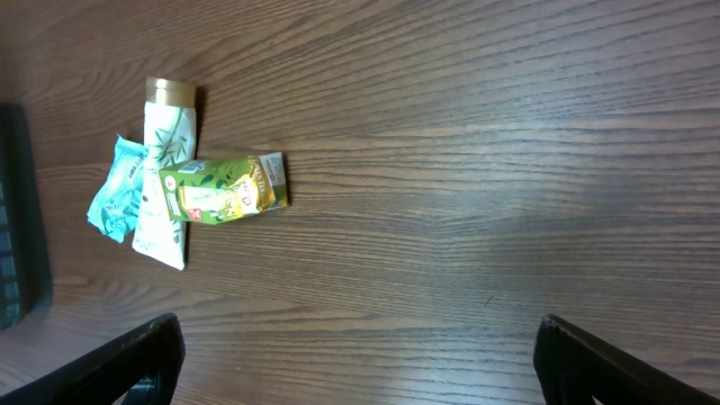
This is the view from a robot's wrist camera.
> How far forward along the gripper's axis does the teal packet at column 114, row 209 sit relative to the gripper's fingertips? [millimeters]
317 mm
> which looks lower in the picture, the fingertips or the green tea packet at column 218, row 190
the fingertips
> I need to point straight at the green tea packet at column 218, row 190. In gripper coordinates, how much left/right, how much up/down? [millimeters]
131 mm left, 62 mm down
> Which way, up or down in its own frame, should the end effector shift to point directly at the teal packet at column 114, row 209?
down
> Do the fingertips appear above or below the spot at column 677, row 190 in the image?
below
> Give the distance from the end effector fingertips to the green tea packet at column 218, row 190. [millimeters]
282 mm
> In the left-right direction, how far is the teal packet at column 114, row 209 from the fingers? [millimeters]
293 mm left
